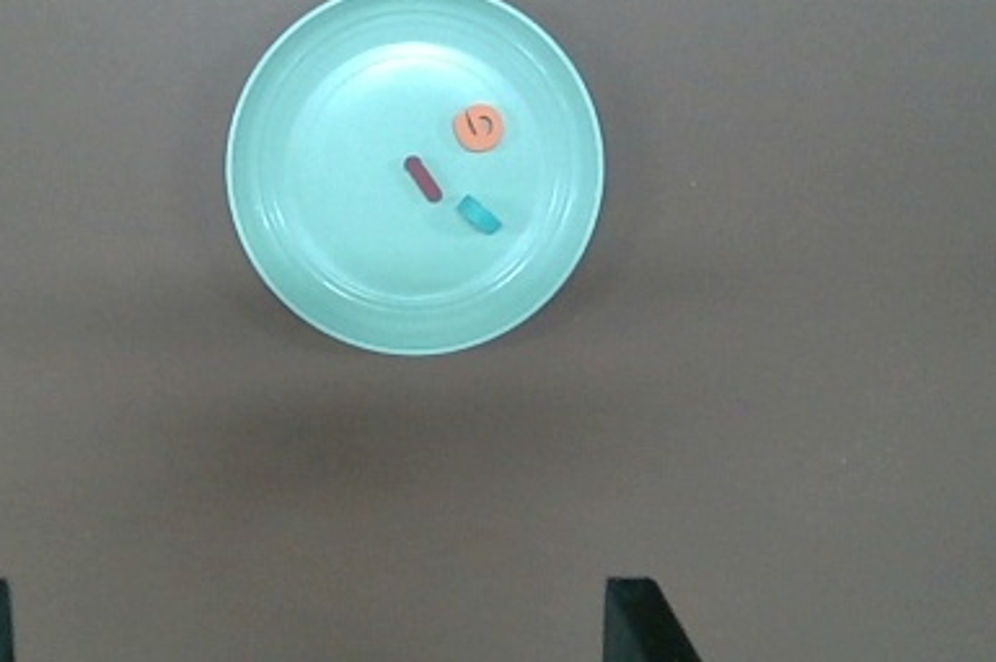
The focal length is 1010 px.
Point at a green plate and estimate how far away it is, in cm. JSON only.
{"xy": [358, 91], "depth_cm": 53.9}
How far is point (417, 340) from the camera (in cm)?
54.3
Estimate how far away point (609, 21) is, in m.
0.538
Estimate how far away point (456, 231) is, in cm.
54.9
